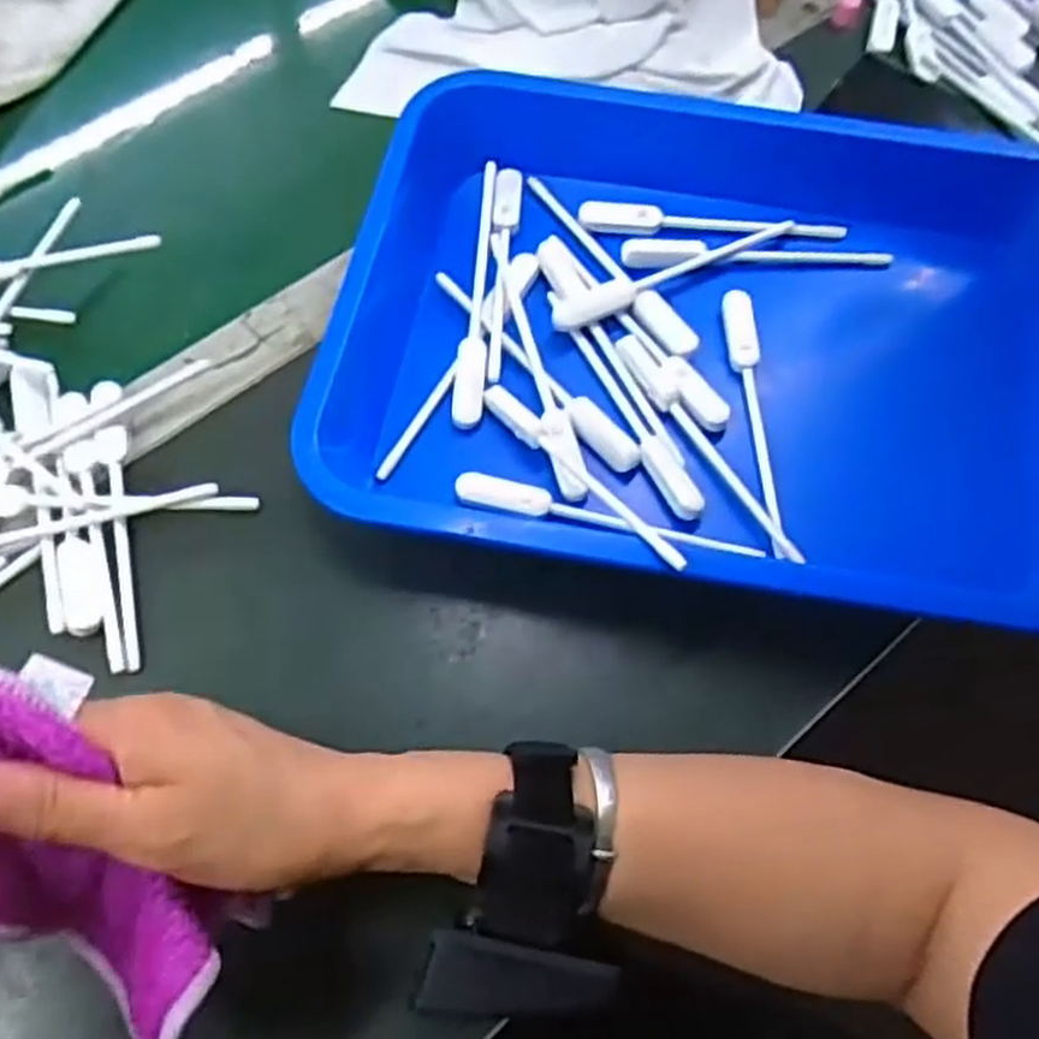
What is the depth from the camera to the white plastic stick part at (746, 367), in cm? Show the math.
Edge pixels: (737, 288), (774, 525)
True span parallel to the image plane ≈ 11.7 cm
Apparent span = √((774 − 737)² + (525 − 288)²) = 240 px
Focal length ≈ 900 px
Distance from the camera = focal length × true span ÷ apparent span = 900 × 11.7 ÷ 240 = 43.9 cm
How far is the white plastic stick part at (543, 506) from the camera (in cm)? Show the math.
Edge pixels: (453, 484), (765, 554)
True span parallel to the image plane ≈ 14.9 cm
Apparent span = √((765 − 453)² + (554 − 484)²) = 320 px
Distance from the camera = focal length × true span ÷ apparent span = 900 × 14.9 ÷ 320 = 41.9 cm
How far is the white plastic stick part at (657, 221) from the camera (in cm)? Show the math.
Edge pixels: (577, 219), (846, 228)
True span parallel to the image plane ≈ 14.7 cm
Apparent span = √((846 − 577)² + (228 − 219)²) = 269 px
Distance from the camera = focal length × true span ÷ apparent span = 900 × 14.7 ÷ 269 = 49.2 cm
